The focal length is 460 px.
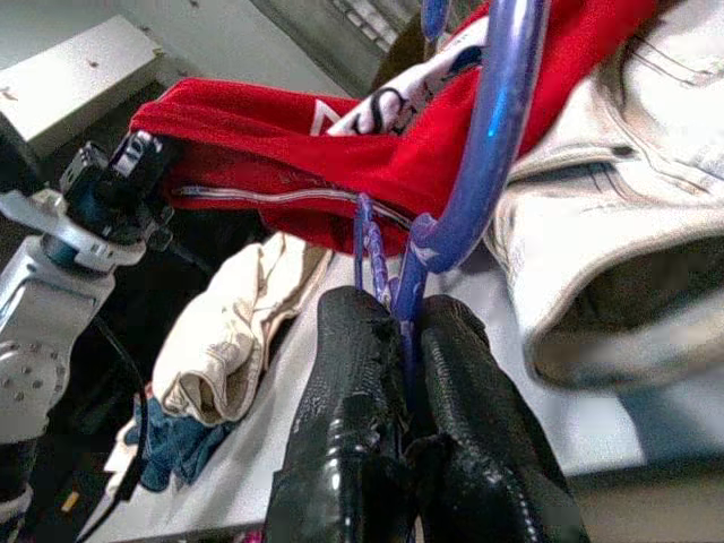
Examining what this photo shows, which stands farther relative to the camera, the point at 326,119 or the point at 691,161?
the point at 326,119

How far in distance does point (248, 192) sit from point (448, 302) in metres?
0.237

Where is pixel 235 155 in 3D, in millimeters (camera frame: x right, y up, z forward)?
(-81, 73, 290)

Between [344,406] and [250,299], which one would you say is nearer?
[344,406]

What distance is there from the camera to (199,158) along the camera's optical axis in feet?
0.981

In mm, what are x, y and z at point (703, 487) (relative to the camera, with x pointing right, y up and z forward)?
(98, -62, 131)

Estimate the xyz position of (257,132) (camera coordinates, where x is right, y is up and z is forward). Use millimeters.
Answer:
(-65, 86, 283)

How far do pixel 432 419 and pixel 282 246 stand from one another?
0.684m

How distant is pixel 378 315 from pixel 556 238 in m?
0.112

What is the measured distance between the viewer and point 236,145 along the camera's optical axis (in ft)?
0.885

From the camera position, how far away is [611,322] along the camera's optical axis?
0.173 m

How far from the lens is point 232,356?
531mm

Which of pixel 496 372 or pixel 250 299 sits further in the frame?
pixel 250 299

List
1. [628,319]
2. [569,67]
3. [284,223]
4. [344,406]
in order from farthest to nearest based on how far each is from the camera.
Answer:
[284,223] > [569,67] > [628,319] > [344,406]

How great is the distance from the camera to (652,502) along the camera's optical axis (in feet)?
0.454

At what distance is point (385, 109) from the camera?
293 millimetres

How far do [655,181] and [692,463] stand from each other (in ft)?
0.369

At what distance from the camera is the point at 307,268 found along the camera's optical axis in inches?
25.35

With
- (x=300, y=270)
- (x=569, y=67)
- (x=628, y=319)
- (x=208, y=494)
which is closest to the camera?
(x=628, y=319)

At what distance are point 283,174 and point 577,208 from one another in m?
0.178

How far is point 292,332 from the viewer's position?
59.7 centimetres

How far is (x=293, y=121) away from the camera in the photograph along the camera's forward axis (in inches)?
12.39

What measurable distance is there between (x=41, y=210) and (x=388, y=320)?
0.993 ft
